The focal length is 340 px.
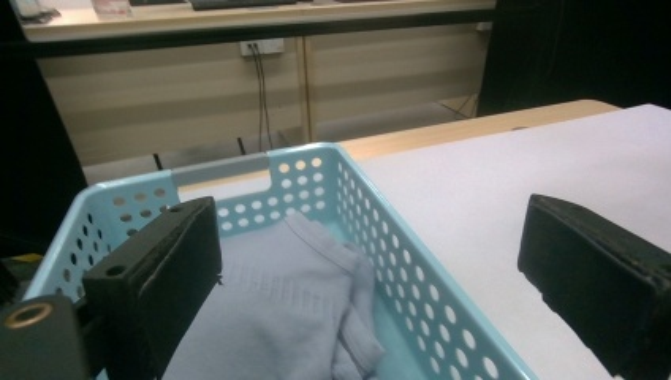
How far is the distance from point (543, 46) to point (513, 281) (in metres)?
1.390

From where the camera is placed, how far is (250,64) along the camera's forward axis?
52.25 inches

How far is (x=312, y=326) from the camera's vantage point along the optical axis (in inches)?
7.51

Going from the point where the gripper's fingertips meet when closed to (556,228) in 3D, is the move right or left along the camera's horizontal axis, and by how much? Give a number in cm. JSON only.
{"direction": "right", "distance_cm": 4.2}

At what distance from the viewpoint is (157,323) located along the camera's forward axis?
0.065 meters

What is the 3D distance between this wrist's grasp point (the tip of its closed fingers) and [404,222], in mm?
110

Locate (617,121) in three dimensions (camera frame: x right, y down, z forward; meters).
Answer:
(0.457, -0.111, 0.551)

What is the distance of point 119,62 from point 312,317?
4.293ft

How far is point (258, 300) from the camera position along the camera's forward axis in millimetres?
198

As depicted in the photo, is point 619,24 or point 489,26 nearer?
point 619,24

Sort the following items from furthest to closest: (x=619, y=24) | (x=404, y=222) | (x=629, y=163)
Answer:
(x=619, y=24) > (x=629, y=163) > (x=404, y=222)

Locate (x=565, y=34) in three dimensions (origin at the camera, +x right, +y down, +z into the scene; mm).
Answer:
(883, -598, 1307)

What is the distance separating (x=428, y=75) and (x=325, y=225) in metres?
1.540

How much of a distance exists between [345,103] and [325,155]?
4.397 ft

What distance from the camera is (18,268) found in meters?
1.167

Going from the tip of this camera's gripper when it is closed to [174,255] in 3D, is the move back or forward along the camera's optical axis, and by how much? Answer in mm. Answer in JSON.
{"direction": "back", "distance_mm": 42}

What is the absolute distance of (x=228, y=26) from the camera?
3.084ft

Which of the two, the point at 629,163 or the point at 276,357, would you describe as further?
the point at 629,163

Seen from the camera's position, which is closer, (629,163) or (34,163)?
(629,163)

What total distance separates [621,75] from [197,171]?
1.441 m

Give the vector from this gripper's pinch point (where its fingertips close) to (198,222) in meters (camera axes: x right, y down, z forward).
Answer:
(-0.043, 0.000, -0.031)

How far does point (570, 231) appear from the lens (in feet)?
0.247

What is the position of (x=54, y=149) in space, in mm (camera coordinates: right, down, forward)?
(-780, -111, 944)

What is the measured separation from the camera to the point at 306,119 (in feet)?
5.081

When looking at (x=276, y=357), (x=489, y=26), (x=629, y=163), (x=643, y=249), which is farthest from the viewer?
(x=489, y=26)

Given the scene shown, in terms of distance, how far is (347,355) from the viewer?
0.186 m

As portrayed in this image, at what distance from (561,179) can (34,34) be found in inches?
46.10
